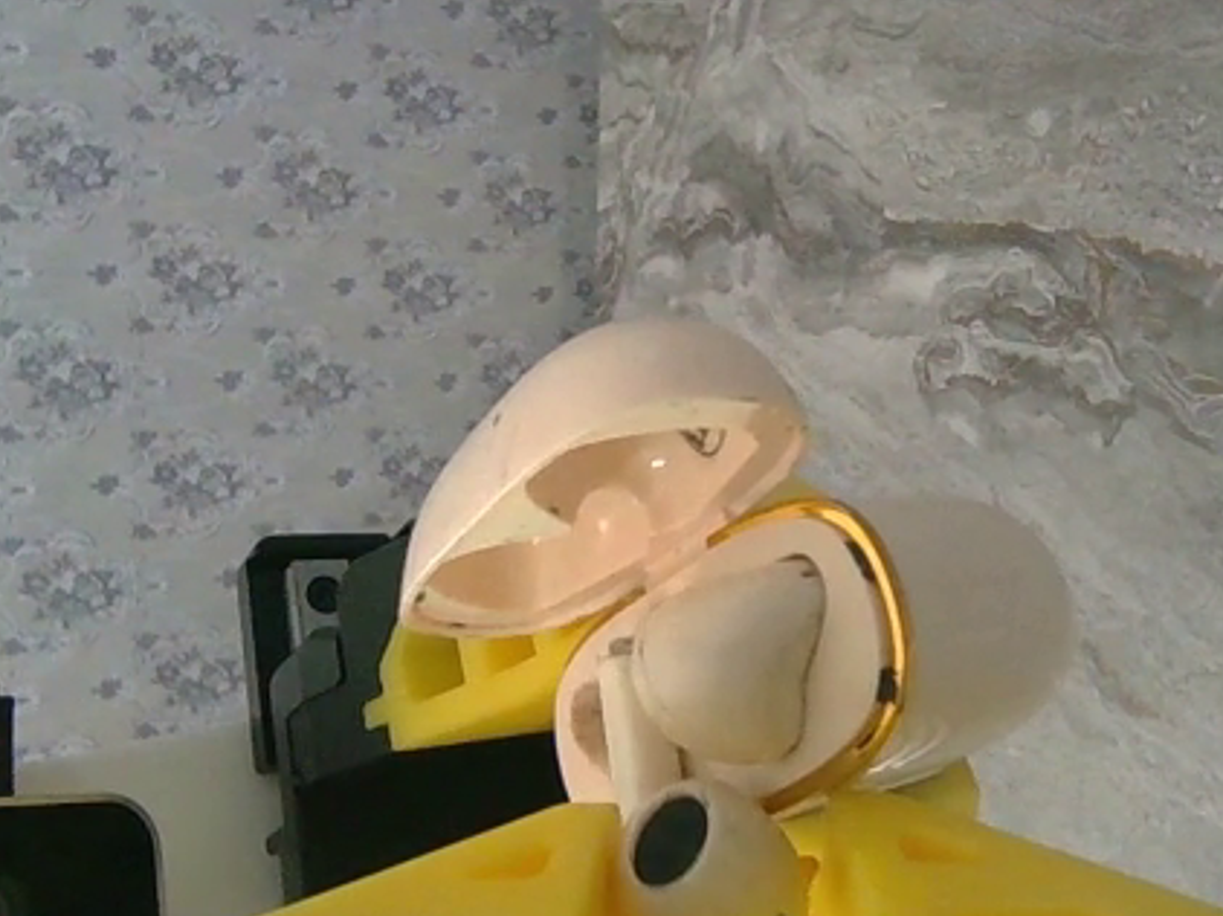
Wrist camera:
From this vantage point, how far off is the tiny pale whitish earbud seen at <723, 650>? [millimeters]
The tiny pale whitish earbud seen at <723, 650> appears at a camera distance of 84 millimeters.
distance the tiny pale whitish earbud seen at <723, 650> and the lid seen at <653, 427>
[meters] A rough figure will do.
Between the tiny pale whitish earbud seen at <723, 650> and the lid seen at <653, 427>, the distance is 0.02 meters.
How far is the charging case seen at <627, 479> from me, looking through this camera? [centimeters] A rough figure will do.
The charging case seen at <627, 479> appears at a camera distance of 10 centimeters.
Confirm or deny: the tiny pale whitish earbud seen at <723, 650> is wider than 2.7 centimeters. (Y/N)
N
